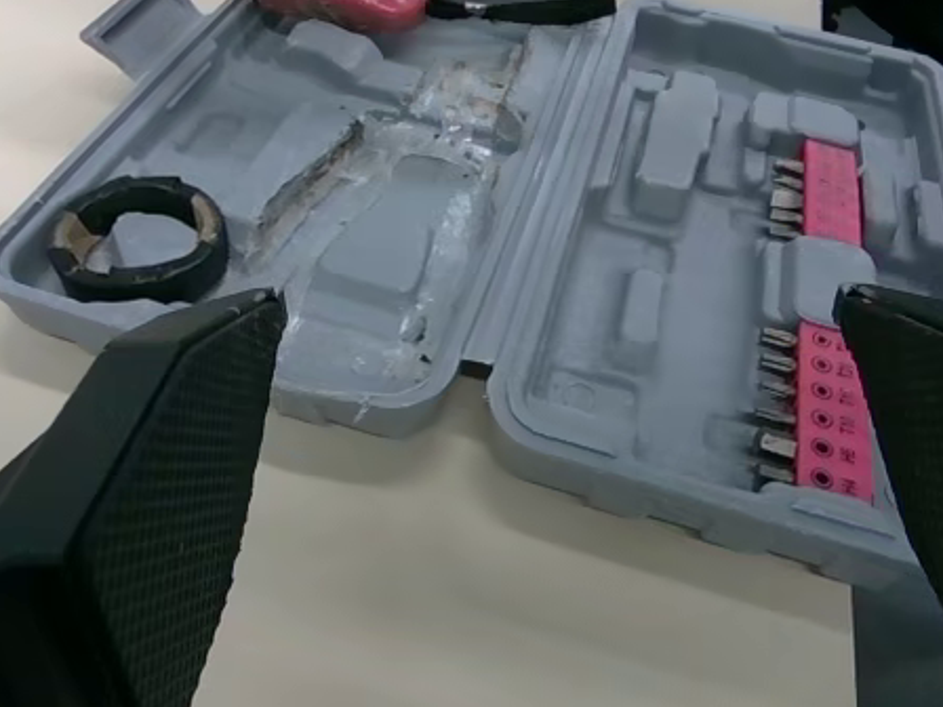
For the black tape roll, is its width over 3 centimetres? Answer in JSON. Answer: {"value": true}
